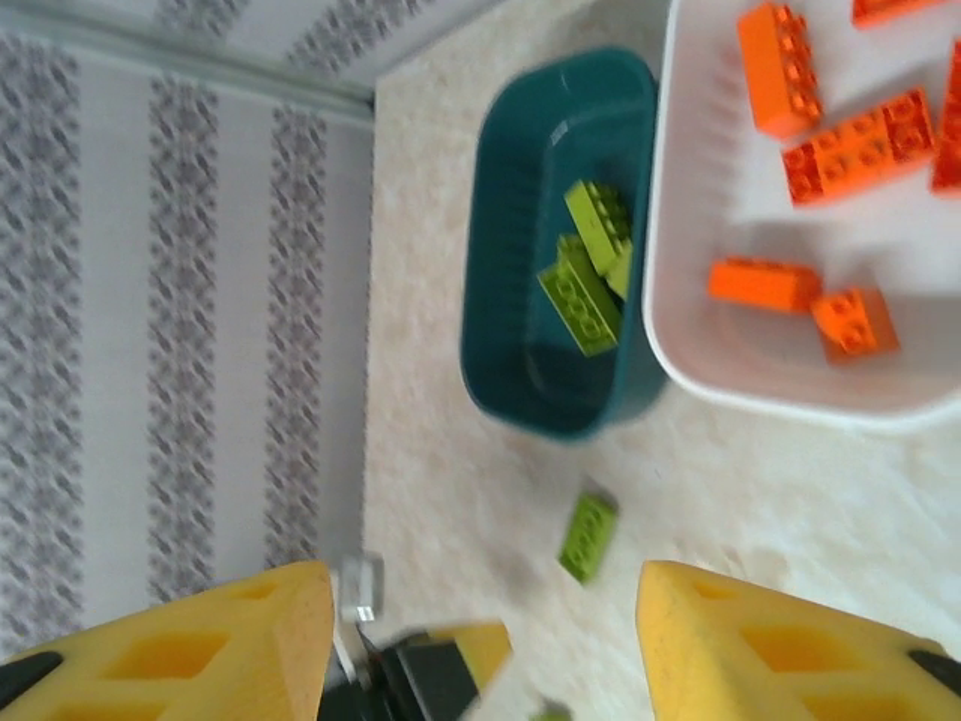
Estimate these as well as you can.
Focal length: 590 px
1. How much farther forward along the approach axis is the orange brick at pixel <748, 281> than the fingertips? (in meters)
Roughly 0.232 m
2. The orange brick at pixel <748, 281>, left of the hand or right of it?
Right
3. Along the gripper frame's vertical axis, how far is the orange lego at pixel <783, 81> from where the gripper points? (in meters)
Up 0.074 m
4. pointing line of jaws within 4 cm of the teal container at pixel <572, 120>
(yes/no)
No
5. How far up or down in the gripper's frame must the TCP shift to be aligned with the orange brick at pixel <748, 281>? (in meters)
Down 0.023 m
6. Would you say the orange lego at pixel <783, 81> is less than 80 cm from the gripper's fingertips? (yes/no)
Yes
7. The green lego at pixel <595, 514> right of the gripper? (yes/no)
Yes
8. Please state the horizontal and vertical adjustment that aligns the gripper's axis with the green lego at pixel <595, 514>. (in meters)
Right 0.084 m / down 0.211 m
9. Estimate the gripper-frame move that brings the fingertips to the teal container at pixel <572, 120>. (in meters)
Right 0.070 m / up 0.047 m / forward 0.407 m
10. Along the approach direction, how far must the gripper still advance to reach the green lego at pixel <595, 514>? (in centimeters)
Roughly 27.1 cm
